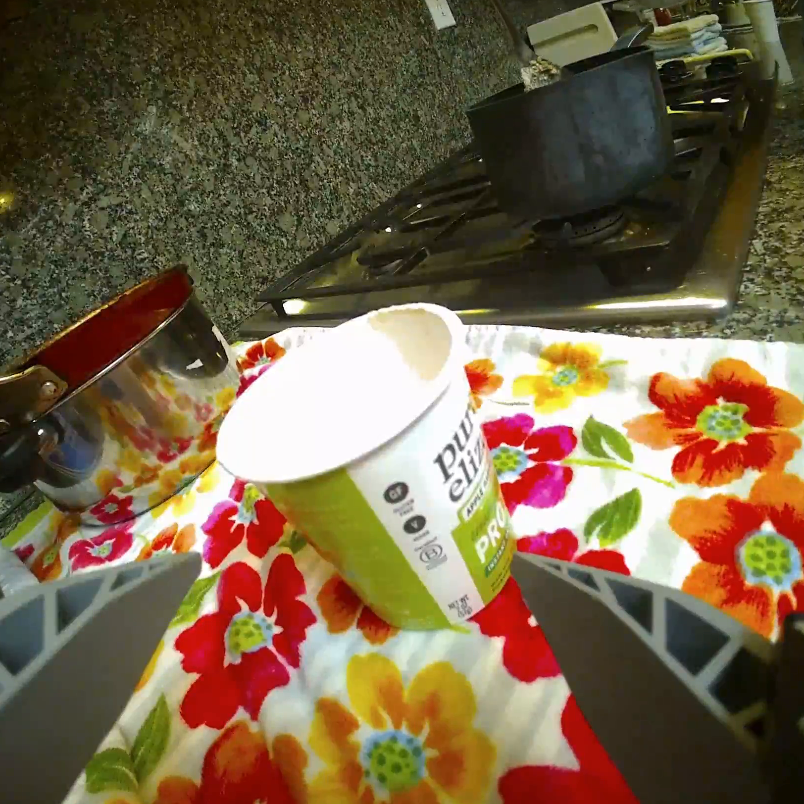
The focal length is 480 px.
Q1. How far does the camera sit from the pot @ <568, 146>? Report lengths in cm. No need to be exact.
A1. 30

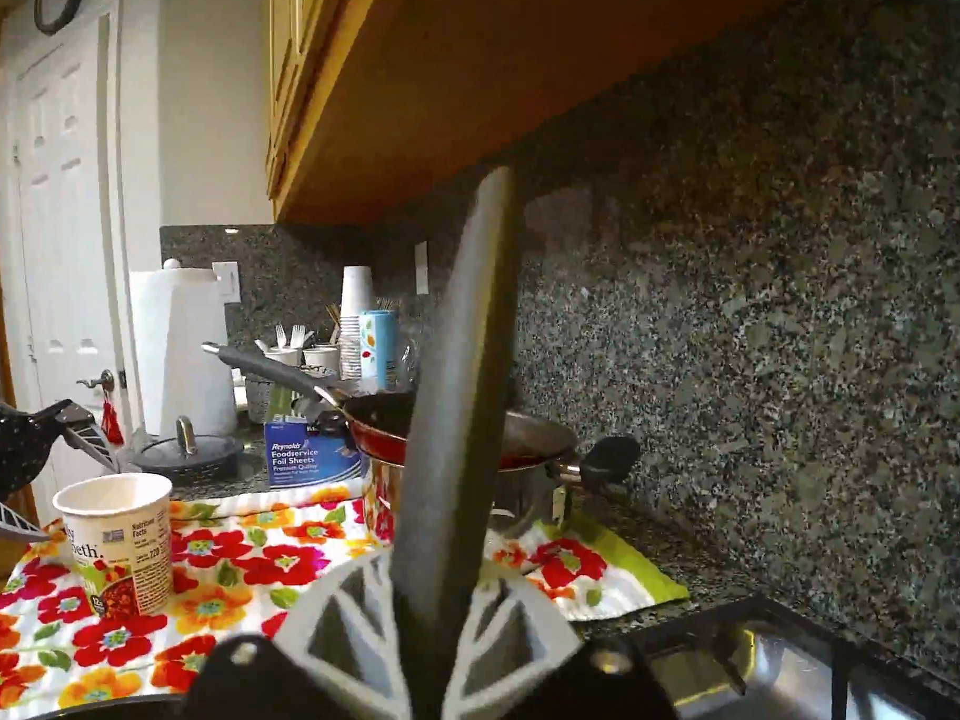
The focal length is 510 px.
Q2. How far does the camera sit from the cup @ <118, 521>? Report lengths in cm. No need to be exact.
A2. 34

